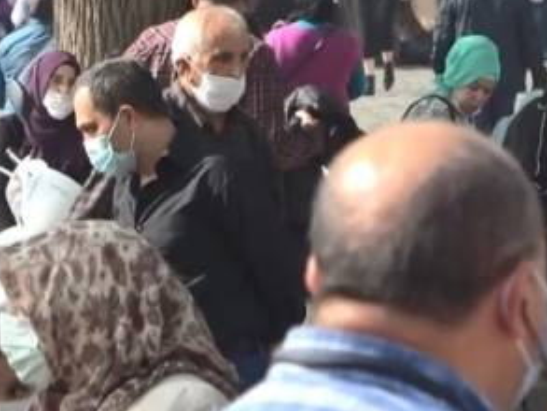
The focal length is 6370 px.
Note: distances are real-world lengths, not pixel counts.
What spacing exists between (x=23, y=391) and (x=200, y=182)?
4.25 meters

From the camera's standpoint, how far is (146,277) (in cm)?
954

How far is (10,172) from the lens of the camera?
19.1 metres

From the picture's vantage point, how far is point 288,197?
64.9 ft

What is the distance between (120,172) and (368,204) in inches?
373

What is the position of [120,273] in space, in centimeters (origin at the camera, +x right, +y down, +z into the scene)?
(-23, 10, 954)

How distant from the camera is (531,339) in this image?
636cm

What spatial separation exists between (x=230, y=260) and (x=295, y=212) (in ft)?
15.7

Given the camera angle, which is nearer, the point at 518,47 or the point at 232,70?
the point at 232,70

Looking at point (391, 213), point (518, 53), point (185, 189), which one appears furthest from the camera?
point (518, 53)

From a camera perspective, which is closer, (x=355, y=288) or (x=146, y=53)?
(x=355, y=288)

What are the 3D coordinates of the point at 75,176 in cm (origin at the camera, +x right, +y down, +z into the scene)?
(-61, -9, 1966)

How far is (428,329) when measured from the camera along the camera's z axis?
6151mm

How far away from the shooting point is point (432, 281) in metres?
6.13

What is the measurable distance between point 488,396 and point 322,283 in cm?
22

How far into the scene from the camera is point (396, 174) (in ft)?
20.0

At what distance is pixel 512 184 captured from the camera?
244 inches

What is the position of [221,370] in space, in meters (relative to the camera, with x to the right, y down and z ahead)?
(-0.08, 0.25, 9.52)

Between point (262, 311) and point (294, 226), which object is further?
point (294, 226)

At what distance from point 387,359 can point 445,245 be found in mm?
122

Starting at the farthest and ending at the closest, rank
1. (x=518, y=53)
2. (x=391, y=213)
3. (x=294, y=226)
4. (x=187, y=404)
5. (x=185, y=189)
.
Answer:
(x=518, y=53) > (x=294, y=226) > (x=185, y=189) > (x=187, y=404) > (x=391, y=213)

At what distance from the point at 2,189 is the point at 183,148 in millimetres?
2699

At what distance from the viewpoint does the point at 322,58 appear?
2510 cm
